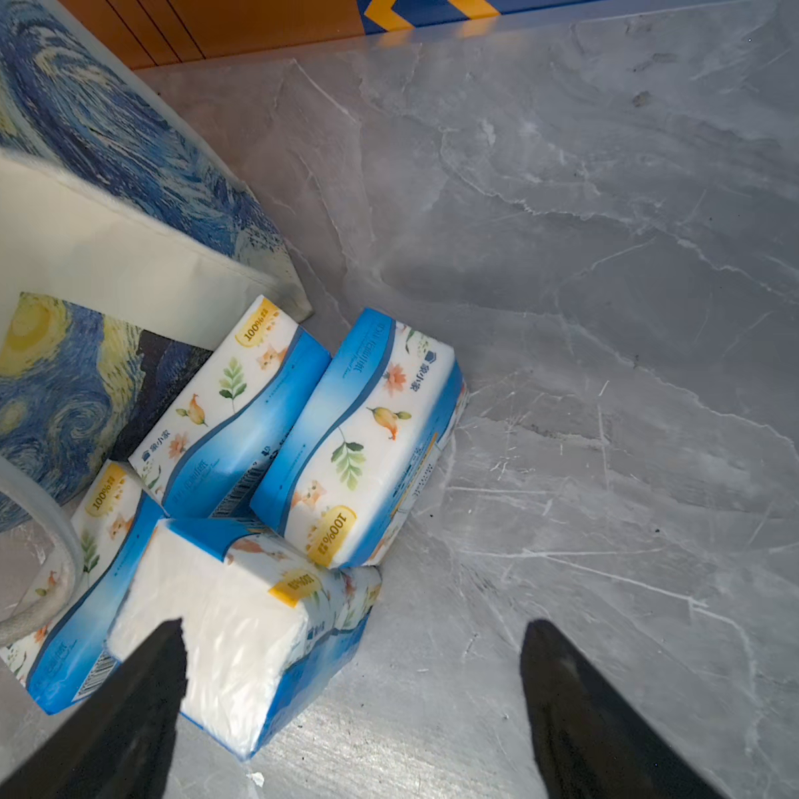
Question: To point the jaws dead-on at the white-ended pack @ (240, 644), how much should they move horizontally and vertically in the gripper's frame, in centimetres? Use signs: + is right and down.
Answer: (-5.2, 9.3)

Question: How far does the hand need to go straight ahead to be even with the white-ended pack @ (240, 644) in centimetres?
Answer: 6.7

